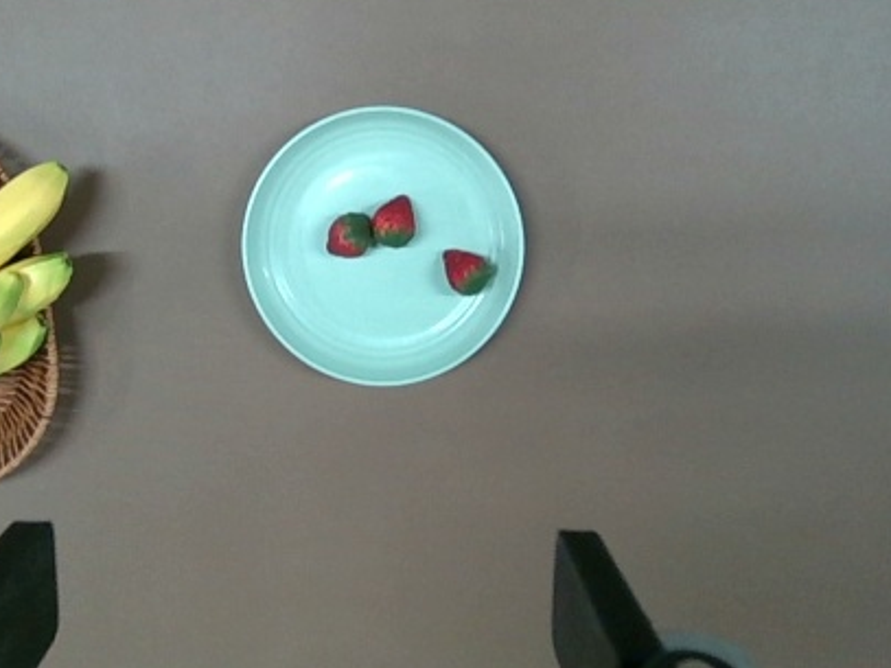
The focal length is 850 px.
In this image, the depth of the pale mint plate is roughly 62.5 cm.
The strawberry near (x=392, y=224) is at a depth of 58.9 cm.
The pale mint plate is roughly 19.9 cm across.
